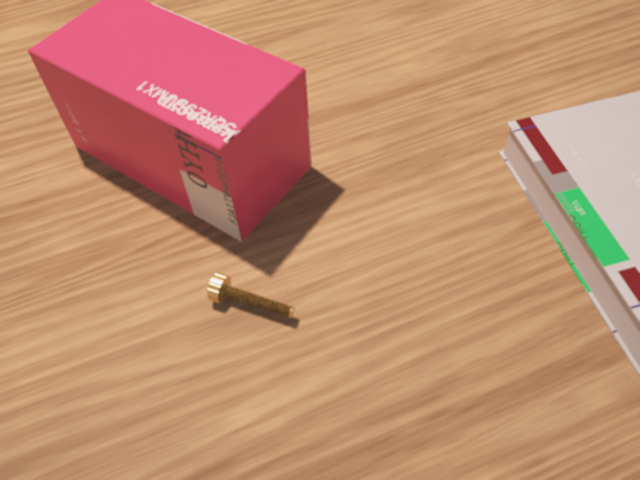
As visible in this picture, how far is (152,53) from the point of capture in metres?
0.318

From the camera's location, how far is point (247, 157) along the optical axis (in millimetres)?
300

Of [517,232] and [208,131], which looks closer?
[208,131]

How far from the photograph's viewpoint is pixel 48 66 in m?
0.322

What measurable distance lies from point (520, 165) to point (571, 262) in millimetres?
63

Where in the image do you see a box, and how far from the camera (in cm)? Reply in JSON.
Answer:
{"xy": [180, 109], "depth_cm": 29.3}

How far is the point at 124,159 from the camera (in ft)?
1.148

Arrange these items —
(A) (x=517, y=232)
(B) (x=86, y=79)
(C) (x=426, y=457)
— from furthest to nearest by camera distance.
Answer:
1. (A) (x=517, y=232)
2. (B) (x=86, y=79)
3. (C) (x=426, y=457)

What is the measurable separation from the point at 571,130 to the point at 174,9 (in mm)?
295

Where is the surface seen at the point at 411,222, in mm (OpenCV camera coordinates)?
(50, -9, 339)

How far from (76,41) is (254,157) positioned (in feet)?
0.381

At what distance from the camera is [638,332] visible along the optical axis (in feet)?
0.914

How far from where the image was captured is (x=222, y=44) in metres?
0.320

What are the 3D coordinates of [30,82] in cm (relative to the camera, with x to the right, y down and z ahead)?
(-19.4, -10.6, 41.9)

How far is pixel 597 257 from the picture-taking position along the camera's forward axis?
0.292 meters

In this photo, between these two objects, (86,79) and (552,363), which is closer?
(552,363)

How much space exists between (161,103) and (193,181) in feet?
0.139

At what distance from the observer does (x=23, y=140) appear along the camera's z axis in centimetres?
38.7
